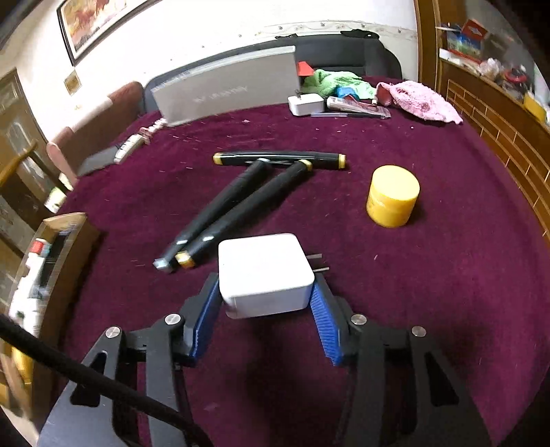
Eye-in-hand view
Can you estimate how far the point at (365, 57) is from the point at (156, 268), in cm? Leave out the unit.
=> 143.8
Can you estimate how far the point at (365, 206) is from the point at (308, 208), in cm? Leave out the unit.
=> 4.9
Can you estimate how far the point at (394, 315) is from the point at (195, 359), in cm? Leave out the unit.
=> 11.3
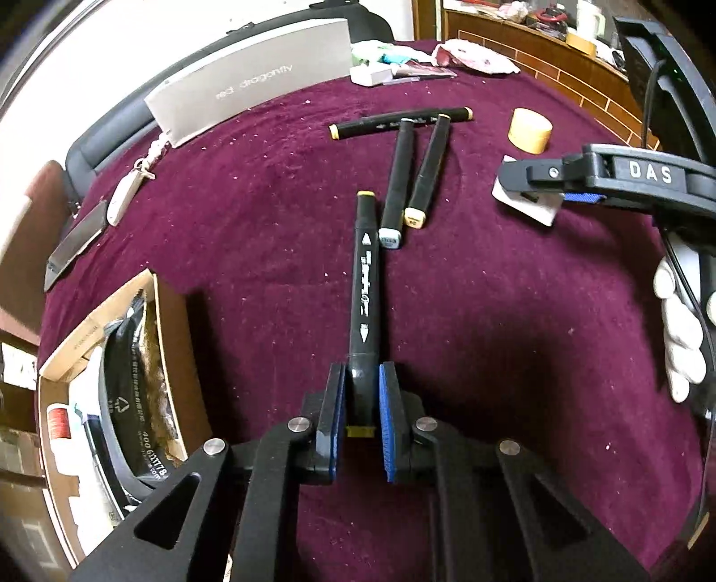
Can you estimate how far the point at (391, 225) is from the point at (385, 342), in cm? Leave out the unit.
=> 6.6
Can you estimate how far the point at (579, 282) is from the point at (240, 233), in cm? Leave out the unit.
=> 23.2
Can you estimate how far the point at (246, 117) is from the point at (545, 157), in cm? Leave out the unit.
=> 34.2
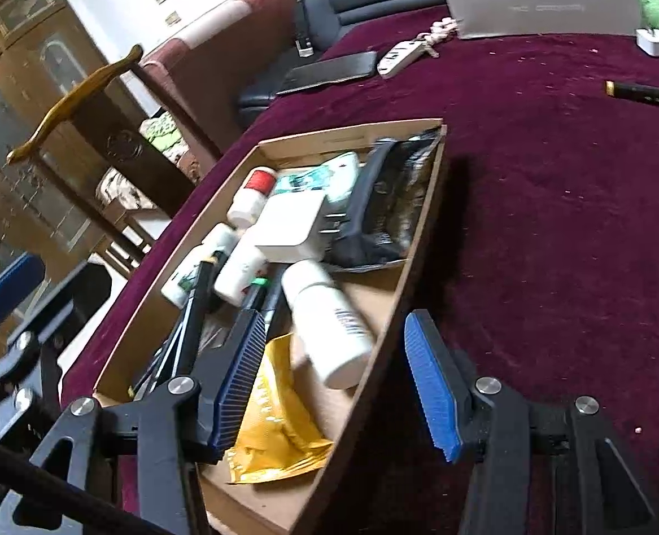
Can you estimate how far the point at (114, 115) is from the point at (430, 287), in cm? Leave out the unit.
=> 77.6
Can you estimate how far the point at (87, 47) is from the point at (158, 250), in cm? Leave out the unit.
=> 311.9
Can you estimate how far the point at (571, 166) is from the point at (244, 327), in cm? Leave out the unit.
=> 24.2
